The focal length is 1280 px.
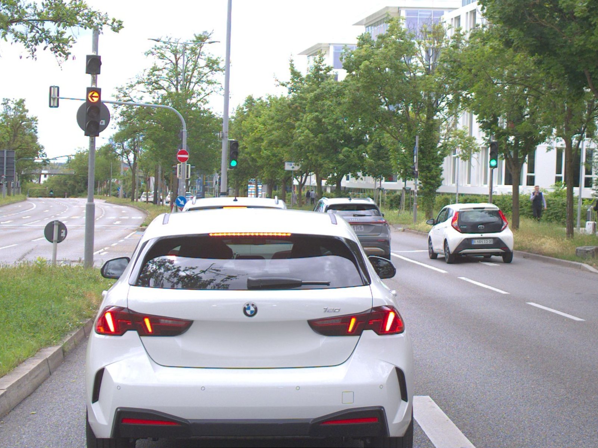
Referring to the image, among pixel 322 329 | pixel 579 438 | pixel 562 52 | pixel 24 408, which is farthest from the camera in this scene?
pixel 562 52

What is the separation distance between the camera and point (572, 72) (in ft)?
105

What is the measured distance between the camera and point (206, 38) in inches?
3127

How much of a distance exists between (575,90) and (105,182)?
16.2 metres

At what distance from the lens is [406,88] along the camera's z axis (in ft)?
211

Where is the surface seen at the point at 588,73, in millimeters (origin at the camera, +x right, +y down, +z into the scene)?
(7573, -3919, 33615)

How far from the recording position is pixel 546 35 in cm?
3223

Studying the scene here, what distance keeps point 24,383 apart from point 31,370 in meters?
0.77

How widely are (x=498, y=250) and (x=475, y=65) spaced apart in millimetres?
16711

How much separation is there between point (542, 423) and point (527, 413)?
1.41 feet

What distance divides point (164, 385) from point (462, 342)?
8.11 metres

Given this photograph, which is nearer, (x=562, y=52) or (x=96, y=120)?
(x=96, y=120)

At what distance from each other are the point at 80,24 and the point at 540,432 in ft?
29.4

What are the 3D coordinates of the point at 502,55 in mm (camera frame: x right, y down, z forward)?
(6109, -5058, 38642)

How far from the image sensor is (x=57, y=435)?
851 cm

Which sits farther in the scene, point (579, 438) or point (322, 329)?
point (579, 438)

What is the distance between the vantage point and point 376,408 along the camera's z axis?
21.4 ft

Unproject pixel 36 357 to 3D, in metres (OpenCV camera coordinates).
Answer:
(-2.24, 1.14, 10.92)

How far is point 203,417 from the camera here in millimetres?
6440

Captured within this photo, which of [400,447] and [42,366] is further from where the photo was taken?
[42,366]

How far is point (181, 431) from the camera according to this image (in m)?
6.47

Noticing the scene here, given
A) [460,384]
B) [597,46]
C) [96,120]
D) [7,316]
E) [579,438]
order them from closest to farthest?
[579,438], [460,384], [7,316], [96,120], [597,46]

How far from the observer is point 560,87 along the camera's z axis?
130 ft
